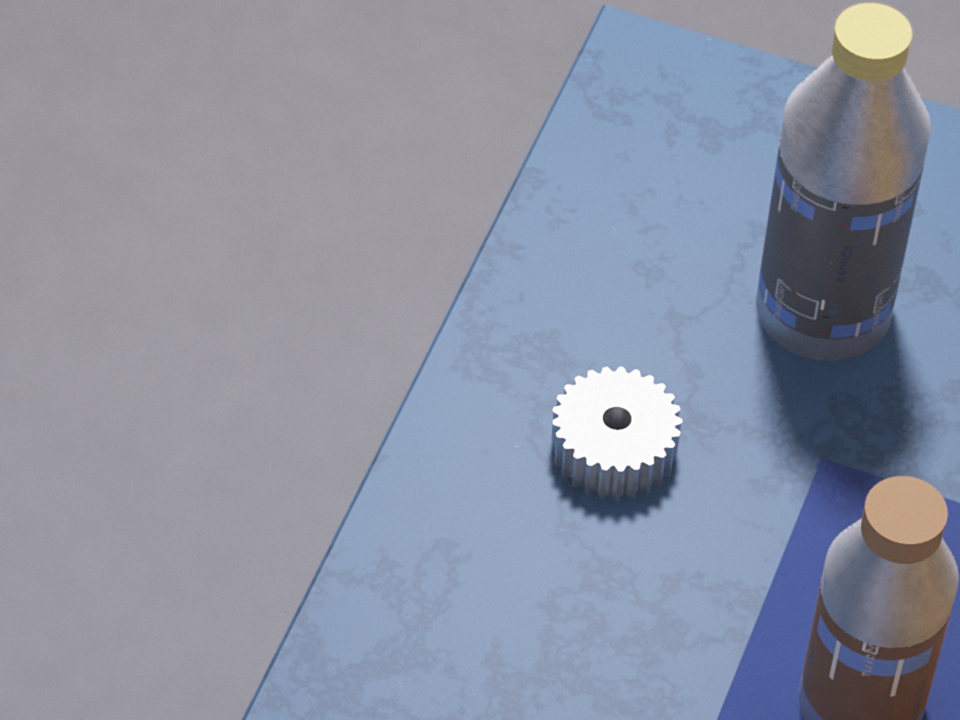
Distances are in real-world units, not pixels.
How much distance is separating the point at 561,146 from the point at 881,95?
0.220m

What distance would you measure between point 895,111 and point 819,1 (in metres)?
1.495

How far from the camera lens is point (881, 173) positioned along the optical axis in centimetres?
122.5

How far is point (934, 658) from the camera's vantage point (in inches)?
45.69

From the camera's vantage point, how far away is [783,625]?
1.236 metres

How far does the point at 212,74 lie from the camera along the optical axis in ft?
8.592

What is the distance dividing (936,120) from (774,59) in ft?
0.268

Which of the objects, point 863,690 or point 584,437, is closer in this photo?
point 863,690

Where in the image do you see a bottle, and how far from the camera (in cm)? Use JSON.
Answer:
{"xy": [844, 192], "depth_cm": 123.3}

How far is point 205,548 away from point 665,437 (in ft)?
3.601

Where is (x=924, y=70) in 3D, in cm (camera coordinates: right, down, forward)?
(38.5, -25.1, 264.1)

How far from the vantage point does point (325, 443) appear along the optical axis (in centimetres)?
238.4

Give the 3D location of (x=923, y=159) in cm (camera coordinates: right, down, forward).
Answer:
(18.1, -8.2, 124.3)

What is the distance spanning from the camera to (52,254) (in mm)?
2494

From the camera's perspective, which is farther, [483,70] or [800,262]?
[483,70]

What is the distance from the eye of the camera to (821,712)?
1.191 metres

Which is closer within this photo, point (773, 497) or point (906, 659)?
point (906, 659)

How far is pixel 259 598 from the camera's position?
7.529ft
